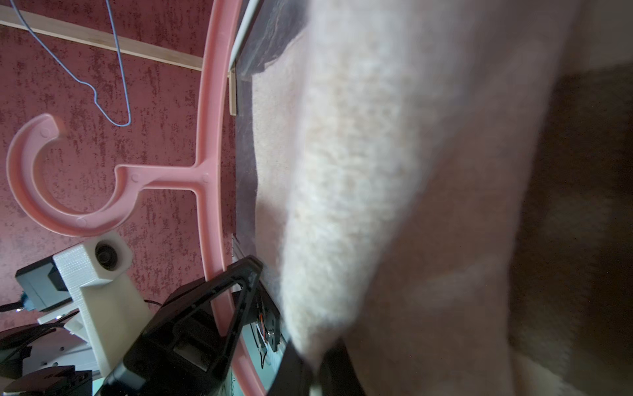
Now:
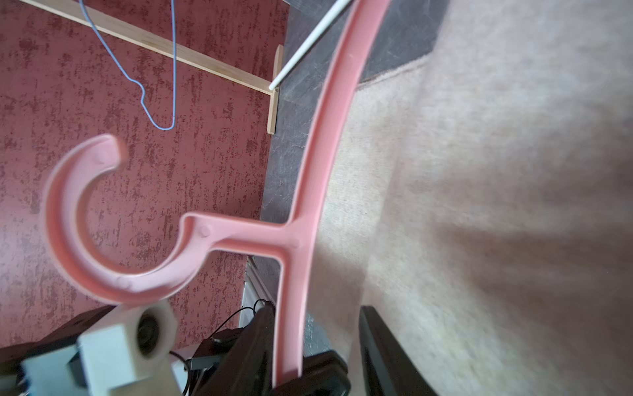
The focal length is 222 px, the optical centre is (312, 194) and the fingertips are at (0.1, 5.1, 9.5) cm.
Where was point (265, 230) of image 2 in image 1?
[182, 171]
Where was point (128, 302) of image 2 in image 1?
[86, 235]
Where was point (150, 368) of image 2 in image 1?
[111, 276]
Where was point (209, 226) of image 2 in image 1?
[139, 173]
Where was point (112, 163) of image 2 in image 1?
[54, 135]
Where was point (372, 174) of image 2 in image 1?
[288, 134]
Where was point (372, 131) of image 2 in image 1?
[285, 96]
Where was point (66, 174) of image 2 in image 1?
[21, 149]
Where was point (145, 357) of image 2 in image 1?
[106, 269]
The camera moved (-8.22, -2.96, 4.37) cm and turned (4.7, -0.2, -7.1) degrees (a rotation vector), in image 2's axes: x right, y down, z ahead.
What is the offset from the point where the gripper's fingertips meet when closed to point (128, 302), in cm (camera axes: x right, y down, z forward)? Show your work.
Match in image 1: (86, 235)
Lens distortion: small
With the camera's turn undone = (86, 235) rotated by (-4.7, 0.2, 7.1) degrees = (80, 225)
Disparity in y = 225 - 302 = -77 px
Pixels from centre = 225 - 194 = 31 px
Depth = (focal length × move down - pixels from centre × move ahead) / disparity = (222 × (-2.96) - 31 × 4.37) / (-77) = (-657.12 - 135.47) / (-77) = -792.59 / (-77) = 10.3 cm
Right of the camera ≈ -8.6 cm
Down from the camera ≈ 4.7 cm
Offset = (right, down, depth) - fingertips = (-8.6, 4.7, 10.3) - (0.1, 5.1, 9.5) = (-8.7, -0.4, 0.8) cm
Is that point where the fingertips would close? no
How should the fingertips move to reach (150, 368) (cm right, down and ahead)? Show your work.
Match in image 1: (111, 276)
Lens distortion: small
With the camera's turn undone = (111, 276) rotated by (-4.7, 0.2, 7.1) degrees = (97, 270)
Disparity in y = 270 - 368 = -98 px
Pixels from centre = 270 - 194 = 76 px
Depth = (focal length × move down - pixels from centre × move ahead) / disparity = (222 × (-2.96) - 76 × 4.37) / (-98) = (-657.12 - 332.12) / (-98) = -989.24 / (-98) = 10.1 cm
Right of the camera ≈ -7.4 cm
Down from the camera ≈ 7.4 cm
Offset = (right, down, depth) - fingertips = (-7.4, 7.4, 10.1) - (0.1, 5.1, 9.5) = (-7.5, 2.3, 0.6) cm
Is that point where the fingertips would close? no
